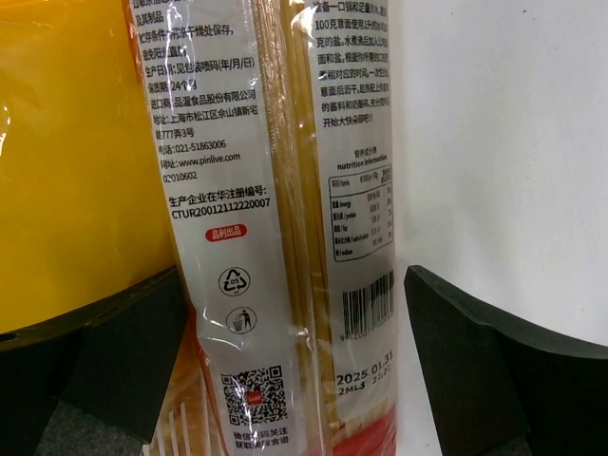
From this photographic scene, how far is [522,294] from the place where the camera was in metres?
0.18

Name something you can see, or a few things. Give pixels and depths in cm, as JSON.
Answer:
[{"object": "pack", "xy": [286, 190], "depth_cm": 12.0}]

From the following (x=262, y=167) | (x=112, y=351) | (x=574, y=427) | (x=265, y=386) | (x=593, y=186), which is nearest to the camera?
(x=574, y=427)

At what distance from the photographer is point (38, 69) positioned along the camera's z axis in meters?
0.11

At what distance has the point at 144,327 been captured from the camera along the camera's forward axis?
0.11m

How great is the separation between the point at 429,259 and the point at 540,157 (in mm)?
63

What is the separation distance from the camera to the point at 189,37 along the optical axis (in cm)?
10.3

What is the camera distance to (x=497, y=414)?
7.5 centimetres

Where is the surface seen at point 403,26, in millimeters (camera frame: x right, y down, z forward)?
(34, -74, 137)

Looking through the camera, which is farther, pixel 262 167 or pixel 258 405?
pixel 258 405

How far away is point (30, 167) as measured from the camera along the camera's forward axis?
11.4 centimetres

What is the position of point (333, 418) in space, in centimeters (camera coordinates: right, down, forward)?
(0.9, 7.8, 15.0)

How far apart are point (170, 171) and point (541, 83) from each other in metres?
0.14

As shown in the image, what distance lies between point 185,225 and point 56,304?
52 millimetres

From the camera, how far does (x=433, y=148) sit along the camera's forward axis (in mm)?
152

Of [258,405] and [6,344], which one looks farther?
[258,405]

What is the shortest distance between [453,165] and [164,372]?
5.30 inches

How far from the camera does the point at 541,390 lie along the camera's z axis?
6.1cm
